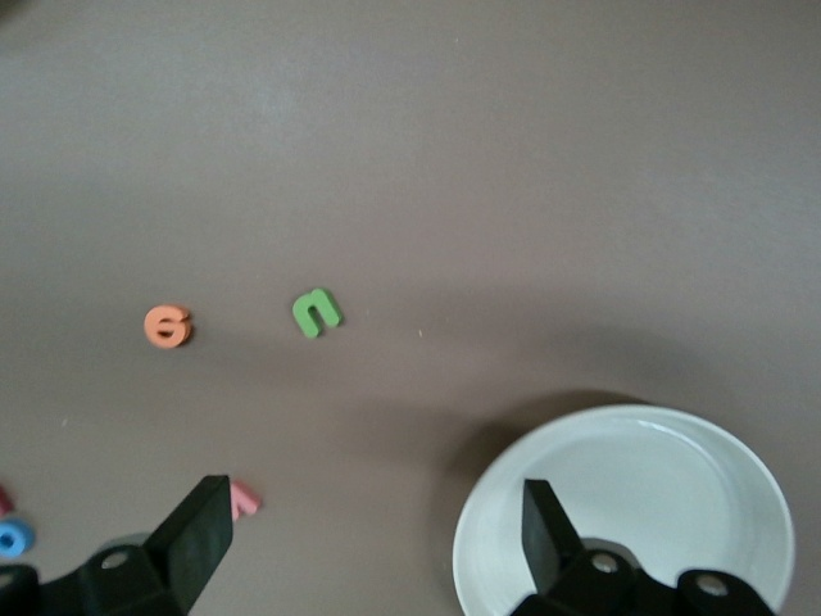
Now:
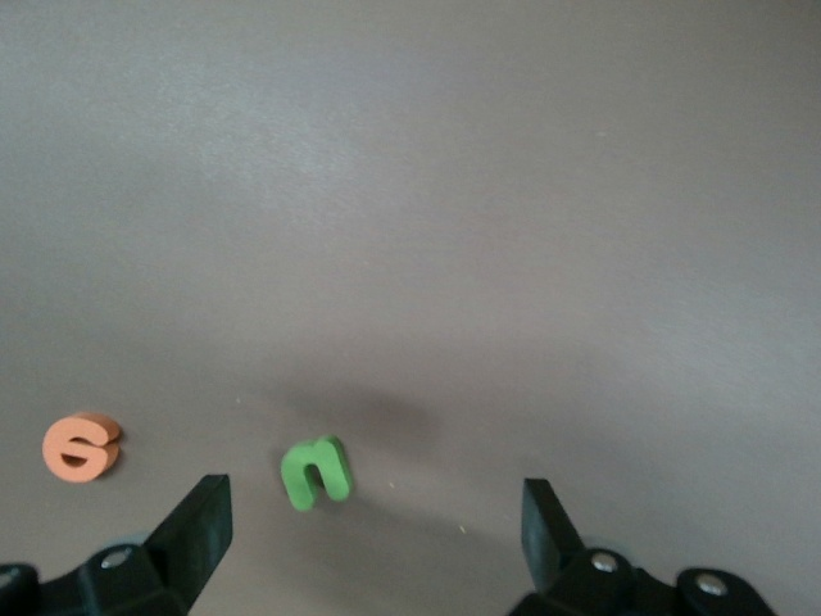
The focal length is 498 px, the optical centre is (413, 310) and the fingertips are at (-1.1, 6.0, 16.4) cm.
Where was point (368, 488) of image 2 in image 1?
[353, 317]
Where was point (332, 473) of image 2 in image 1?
[326, 309]
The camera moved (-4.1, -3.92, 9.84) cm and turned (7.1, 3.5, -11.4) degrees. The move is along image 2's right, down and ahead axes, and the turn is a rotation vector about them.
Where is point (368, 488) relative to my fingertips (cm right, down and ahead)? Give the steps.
Same point in image 1: (353, 317)
Lens distortion: small
Without the rotation = (353, 317) rotated by (-7.1, -3.5, 11.4) degrees = (315, 364)
Parallax in y = 364 - 488 = -124 px
Pixels from centre = 364 - 310 = 54 px
Depth = (focal length × move down - pixels from centre × move ahead) / parallax = (498 × (-3.92) - 54 × 9.84) / (-124) = (-1952.16 - 531.36) / (-124) = -2483.52 / (-124) = 20.0 cm
Right of the camera = (x - centre x) × depth / focal length = (368 - 413) × 20.0 / 498 = -1.8 cm
Down from the camera = (y - centre y) × depth / focal length = (488 - 310) × 20.0 / 498 = 7.1 cm
Offset = (right, down, depth) - fingertips = (-1.8, 7.1, 20.0) - (-1.1, 6.0, 16.4) = (-0.7, 1.1, 3.6) cm
If I closed now, would that point be between the fingertips? no
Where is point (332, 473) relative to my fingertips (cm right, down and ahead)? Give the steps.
Same point in image 1: (326, 309)
Lens distortion: small
Without the rotation = (326, 309) rotated by (-7.1, -3.5, 11.4) degrees = (290, 350)
Parallax in y = 350 - 473 = -123 px
Pixels from centre = 350 - 310 = 40 px
Depth = (focal length × move down - pixels from centre × move ahead) / parallax = (498 × (-3.92) - 40 × 9.84) / (-123) = (-1952.16 - 393.6) / (-123) = -2345.76 / (-123) = 19.1 cm
Right of the camera = (x - centre x) × depth / focal length = (332 - 413) × 19.1 / 498 = -3.1 cm
Down from the camera = (y - centre y) × depth / focal length = (473 - 310) × 19.1 / 498 = 6.3 cm
Offset = (right, down, depth) - fingertips = (-3.1, 6.3, 19.1) - (-1.1, 6.0, 16.4) = (-2.0, 0.3, 2.7) cm
If I closed now, would that point be between the fingertips? no
